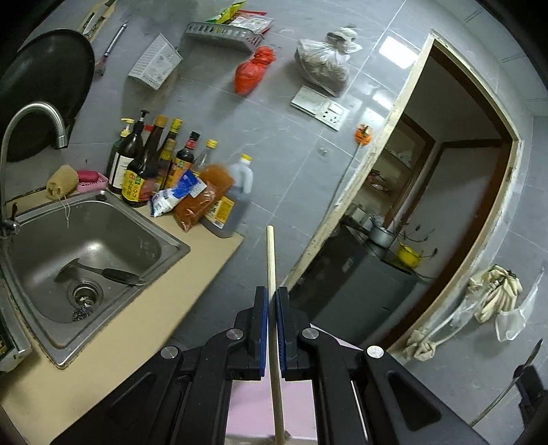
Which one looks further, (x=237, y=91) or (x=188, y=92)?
(x=188, y=92)

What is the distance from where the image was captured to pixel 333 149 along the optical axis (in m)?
0.59

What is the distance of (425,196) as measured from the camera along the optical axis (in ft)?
4.72

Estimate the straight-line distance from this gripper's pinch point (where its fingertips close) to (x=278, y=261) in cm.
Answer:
61.0

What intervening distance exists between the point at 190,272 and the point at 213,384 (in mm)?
408

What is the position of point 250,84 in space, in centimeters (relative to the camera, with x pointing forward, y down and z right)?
(50.3, -45.6, -5.9)

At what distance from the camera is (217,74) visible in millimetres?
545

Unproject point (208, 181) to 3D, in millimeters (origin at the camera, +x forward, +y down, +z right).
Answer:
(568, -163, -176)

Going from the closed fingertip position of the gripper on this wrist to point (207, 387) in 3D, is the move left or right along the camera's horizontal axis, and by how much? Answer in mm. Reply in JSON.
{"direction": "left", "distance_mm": 20}

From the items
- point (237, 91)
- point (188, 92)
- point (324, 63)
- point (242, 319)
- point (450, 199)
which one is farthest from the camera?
point (450, 199)

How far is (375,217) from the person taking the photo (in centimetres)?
181.1

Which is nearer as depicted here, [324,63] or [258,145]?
[324,63]

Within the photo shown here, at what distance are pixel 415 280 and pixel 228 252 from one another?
3.890 ft

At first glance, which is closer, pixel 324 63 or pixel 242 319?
pixel 242 319

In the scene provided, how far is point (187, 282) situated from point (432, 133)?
91.18 inches

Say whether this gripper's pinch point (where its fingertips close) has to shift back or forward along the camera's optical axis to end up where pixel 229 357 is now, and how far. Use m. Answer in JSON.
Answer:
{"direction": "back", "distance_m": 0.056}

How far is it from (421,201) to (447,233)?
1.850 feet

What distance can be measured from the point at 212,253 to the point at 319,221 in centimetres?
35.2

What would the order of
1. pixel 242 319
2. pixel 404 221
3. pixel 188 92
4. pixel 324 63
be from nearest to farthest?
pixel 242 319 → pixel 324 63 → pixel 188 92 → pixel 404 221

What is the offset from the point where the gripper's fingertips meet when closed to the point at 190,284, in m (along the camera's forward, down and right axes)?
(0.272, 0.059, -0.163)

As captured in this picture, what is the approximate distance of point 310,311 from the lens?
4.426ft

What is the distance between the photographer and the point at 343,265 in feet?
4.04

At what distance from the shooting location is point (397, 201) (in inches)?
68.19

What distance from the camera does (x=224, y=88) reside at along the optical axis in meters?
0.56

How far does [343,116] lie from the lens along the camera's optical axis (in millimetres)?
546

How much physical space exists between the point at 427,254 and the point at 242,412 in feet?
4.80

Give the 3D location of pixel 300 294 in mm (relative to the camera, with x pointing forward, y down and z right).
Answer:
(1684, 459, 243)
